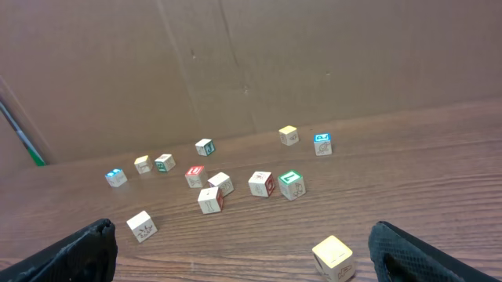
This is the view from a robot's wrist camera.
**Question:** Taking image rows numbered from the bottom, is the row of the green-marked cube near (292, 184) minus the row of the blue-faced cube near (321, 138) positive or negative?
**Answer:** negative

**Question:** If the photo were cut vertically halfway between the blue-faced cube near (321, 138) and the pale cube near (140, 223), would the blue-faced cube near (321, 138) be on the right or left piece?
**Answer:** right

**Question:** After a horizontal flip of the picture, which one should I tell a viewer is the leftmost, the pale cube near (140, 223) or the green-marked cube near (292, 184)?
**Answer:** the green-marked cube

